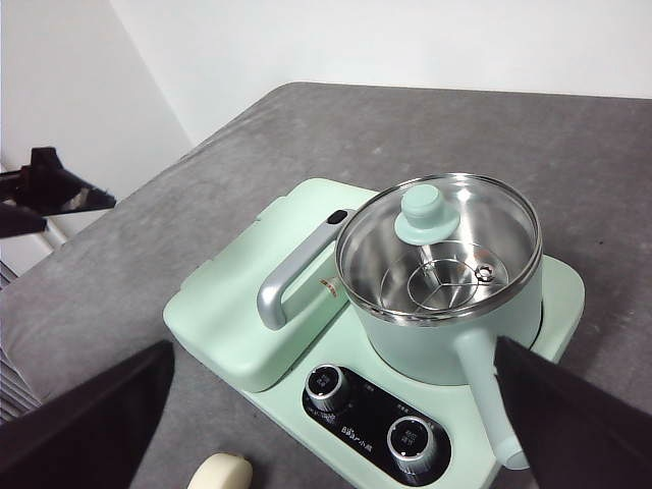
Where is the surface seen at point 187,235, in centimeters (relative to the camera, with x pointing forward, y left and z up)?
(74.3, 23.6, 1.2)

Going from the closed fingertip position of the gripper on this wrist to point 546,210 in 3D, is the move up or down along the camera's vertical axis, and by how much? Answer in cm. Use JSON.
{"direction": "up", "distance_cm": 6.8}

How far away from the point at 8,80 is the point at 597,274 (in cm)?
144.1

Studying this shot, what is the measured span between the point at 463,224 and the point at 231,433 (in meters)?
0.30

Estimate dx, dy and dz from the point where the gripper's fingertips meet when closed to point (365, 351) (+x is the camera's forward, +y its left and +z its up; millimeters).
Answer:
(284, -27, -67)

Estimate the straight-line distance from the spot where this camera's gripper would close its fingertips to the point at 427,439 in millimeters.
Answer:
231

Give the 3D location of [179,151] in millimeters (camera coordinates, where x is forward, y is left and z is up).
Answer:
(1647, 552, 329)

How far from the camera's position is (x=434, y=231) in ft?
1.04

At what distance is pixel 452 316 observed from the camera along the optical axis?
0.30 meters

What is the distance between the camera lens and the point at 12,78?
122.8cm

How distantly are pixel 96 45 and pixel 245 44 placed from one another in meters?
0.54

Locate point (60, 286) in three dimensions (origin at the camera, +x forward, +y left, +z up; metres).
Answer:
(0.748, 0.443, -0.071)

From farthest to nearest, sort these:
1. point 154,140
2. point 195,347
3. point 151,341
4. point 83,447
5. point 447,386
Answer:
point 154,140, point 151,341, point 195,347, point 447,386, point 83,447

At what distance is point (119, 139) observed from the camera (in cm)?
148.1

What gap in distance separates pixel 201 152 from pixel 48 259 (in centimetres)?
34.9

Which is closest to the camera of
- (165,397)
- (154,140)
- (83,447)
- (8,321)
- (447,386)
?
(83,447)

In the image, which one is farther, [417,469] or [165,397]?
[417,469]

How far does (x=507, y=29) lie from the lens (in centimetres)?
69.7

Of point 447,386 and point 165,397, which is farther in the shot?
point 447,386

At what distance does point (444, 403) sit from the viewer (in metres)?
0.35

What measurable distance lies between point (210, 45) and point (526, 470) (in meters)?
1.20

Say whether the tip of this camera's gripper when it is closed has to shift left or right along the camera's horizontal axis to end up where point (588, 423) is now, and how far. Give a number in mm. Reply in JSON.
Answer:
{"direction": "right", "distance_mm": 45}

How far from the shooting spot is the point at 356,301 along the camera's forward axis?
1.122 feet

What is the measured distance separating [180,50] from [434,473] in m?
1.33

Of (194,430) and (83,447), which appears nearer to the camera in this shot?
(83,447)

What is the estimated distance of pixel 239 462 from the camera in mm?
399

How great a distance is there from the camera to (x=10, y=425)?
81 mm
